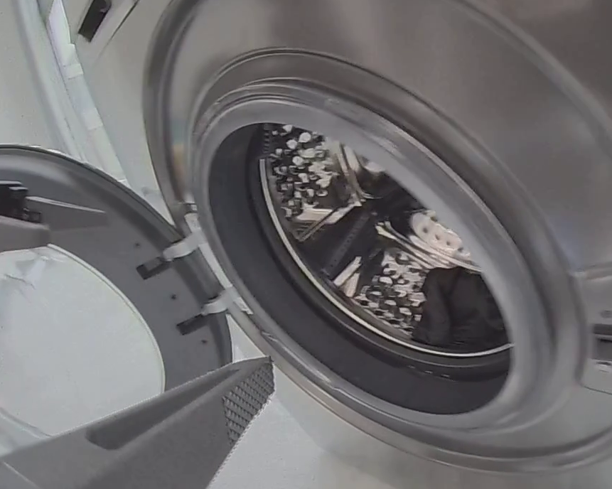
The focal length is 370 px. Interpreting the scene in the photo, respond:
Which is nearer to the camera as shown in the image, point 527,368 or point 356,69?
point 356,69

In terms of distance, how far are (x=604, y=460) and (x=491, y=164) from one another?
240mm

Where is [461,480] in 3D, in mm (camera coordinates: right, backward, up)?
(152, -364, -274)

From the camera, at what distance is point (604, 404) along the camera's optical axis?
0.165 metres

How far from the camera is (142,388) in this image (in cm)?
42.1

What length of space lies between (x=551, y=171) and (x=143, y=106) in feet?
1.083

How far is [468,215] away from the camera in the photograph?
0.151m

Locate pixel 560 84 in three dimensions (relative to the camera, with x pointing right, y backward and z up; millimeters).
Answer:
(79, -91, 50)

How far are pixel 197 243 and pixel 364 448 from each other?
1.144 feet

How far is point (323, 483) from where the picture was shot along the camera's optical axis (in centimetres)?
65.1

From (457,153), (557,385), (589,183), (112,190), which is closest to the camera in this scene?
(589,183)

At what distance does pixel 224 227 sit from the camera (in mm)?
368

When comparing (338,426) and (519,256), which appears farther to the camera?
(338,426)

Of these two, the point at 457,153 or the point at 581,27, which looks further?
the point at 457,153

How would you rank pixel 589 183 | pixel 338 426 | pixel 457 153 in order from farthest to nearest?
pixel 338 426 > pixel 457 153 > pixel 589 183

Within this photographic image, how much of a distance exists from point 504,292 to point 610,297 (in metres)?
0.050

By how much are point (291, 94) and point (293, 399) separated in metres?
0.474

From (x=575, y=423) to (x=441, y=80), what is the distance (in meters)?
0.232

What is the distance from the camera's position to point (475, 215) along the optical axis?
14.9cm

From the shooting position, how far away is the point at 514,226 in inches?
5.56

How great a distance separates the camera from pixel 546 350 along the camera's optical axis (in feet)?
0.558

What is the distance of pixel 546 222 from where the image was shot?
13.0cm

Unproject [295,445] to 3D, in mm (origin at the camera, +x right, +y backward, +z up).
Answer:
(-41, -756, -412)
